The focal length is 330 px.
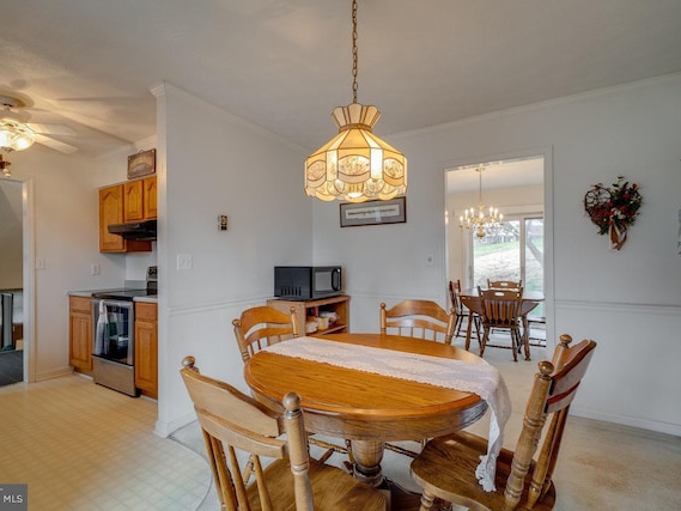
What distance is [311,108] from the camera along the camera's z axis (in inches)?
107

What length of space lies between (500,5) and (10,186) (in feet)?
20.1

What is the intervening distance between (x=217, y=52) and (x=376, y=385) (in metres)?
2.00

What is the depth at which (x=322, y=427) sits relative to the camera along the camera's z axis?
101cm

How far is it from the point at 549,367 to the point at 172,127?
2527 millimetres

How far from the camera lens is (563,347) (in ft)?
4.22

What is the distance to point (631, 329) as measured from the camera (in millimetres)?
2434

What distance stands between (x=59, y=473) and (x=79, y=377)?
1.88 metres

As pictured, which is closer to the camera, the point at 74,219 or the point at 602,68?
the point at 602,68

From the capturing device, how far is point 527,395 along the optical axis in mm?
2906

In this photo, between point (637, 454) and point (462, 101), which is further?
point (462, 101)

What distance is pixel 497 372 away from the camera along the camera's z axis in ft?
4.26

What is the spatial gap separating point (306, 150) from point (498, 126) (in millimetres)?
1905

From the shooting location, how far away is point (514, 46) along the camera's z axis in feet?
6.40

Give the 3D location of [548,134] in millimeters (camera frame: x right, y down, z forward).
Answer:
(1632, -952, 2689)

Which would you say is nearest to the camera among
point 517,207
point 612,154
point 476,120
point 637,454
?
point 637,454

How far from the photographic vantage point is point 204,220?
2.52 m

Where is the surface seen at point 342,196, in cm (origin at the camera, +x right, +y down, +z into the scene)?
(1, -30, 168)

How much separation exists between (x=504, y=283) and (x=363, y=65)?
398 cm

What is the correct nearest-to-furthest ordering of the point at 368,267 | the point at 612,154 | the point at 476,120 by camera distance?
the point at 612,154 → the point at 476,120 → the point at 368,267

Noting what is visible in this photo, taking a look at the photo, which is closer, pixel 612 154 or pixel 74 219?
pixel 612 154

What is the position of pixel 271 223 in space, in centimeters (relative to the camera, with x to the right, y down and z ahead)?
(-68, -31, 321)

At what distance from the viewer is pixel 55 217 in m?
3.38
